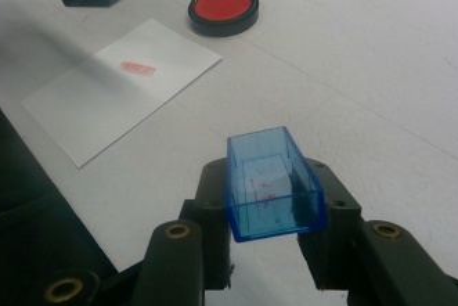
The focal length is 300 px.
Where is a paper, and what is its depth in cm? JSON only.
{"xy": [90, 105], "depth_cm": 25.0}
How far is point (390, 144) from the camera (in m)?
0.205
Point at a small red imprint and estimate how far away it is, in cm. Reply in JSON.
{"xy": [132, 67], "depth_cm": 27.1}
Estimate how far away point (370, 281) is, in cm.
6.4
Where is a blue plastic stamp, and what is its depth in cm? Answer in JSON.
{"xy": [287, 216], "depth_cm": 7.6}
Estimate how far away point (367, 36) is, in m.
0.266
